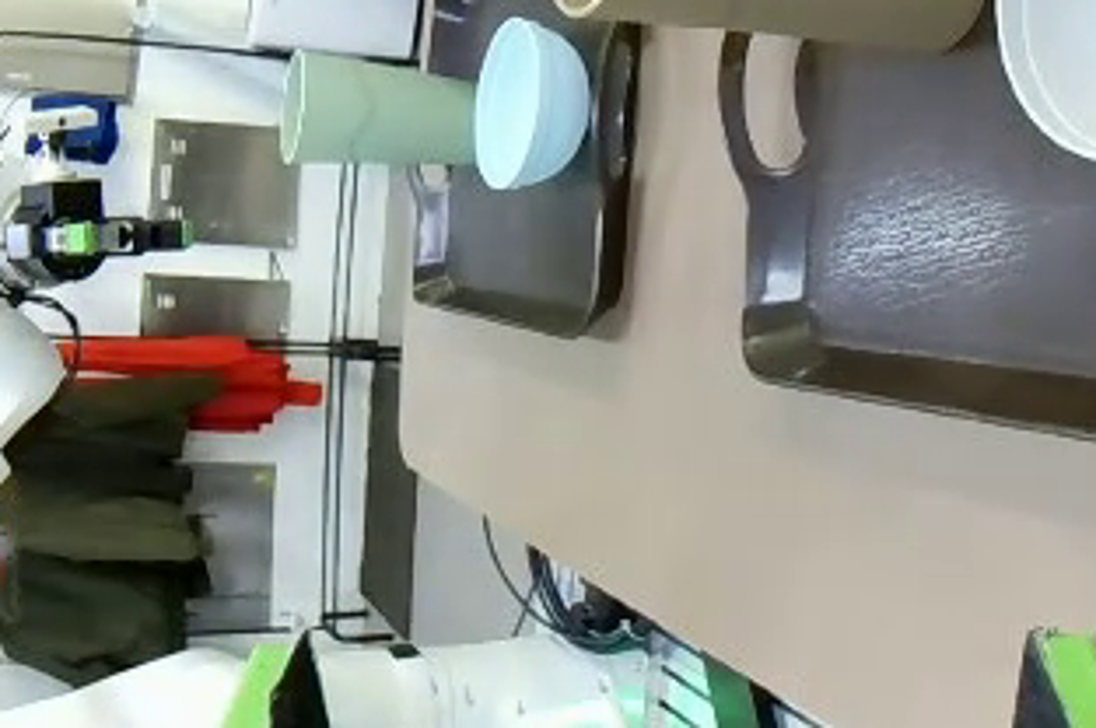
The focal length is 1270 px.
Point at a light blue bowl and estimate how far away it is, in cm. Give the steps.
Pixel: (533, 96)
Edge pixels: (532, 22), (532, 183)
Span in pixels = 183 - 22 = 161 px
Real span ≈ 10.1 cm
Depth = focal length * real span / span in pixels = 1270 * 10.1 / 161 = 79.7 cm
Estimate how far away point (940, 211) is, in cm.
51.0
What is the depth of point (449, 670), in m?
1.038
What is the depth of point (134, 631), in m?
3.837
